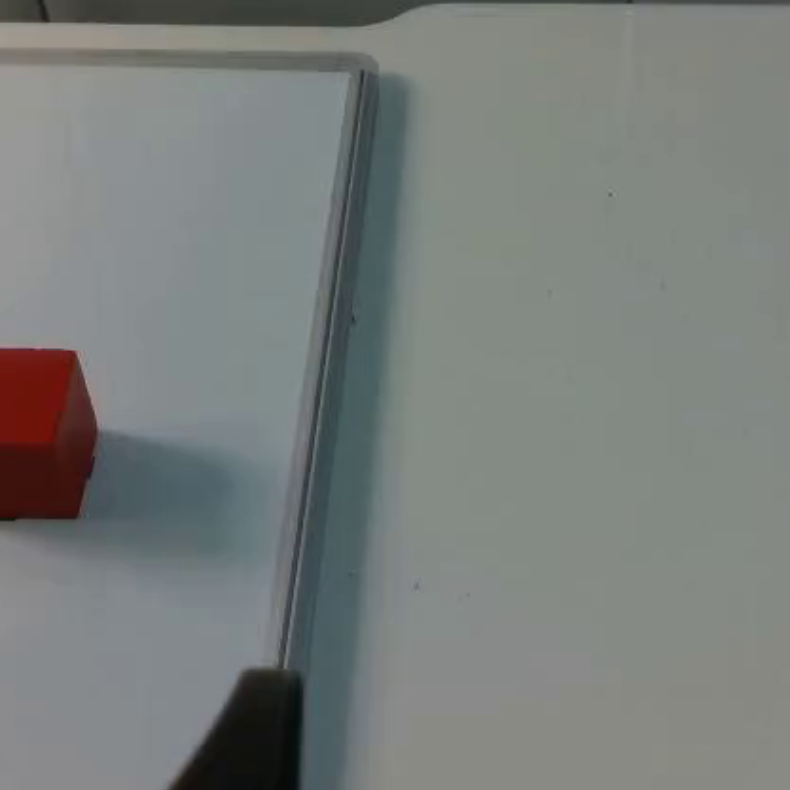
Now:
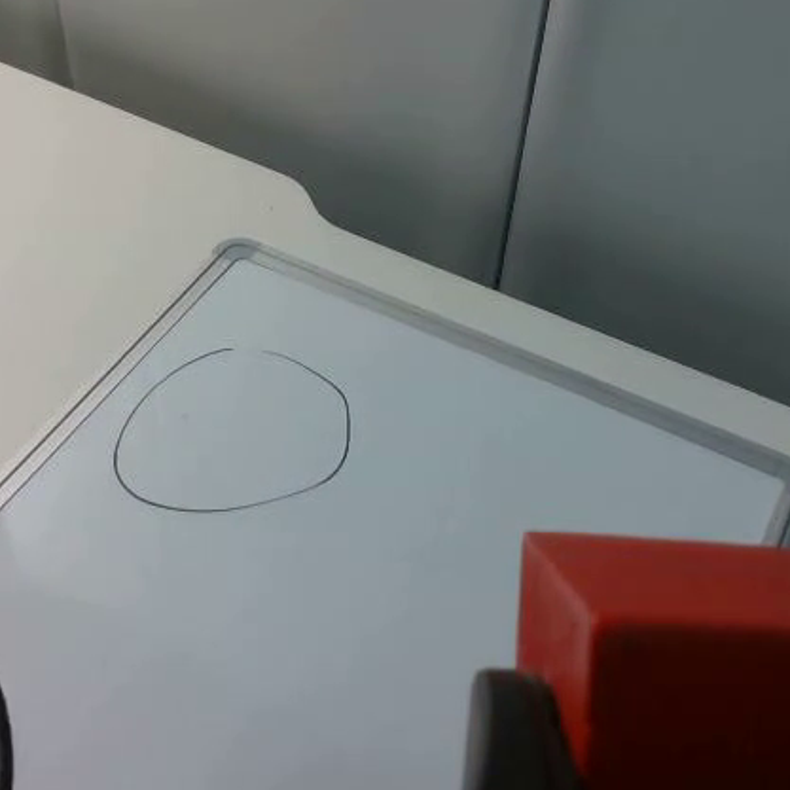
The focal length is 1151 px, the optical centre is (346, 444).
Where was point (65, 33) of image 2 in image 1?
out of view
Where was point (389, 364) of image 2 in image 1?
out of view
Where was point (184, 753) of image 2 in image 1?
out of view
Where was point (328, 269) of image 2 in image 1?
out of view
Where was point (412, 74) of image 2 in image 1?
out of view
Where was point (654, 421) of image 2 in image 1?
[219, 67]
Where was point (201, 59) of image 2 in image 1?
out of view
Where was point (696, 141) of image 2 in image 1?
out of view
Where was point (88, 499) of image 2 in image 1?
out of view
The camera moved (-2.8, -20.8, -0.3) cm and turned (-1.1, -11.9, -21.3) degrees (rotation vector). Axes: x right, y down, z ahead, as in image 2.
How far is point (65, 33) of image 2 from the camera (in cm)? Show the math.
In image 1: out of view, so can't triangulate
Estimated depth ≈ 91.3 cm
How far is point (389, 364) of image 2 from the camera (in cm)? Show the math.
In image 1: out of view, so can't triangulate
Estimated depth ≈ 69.5 cm
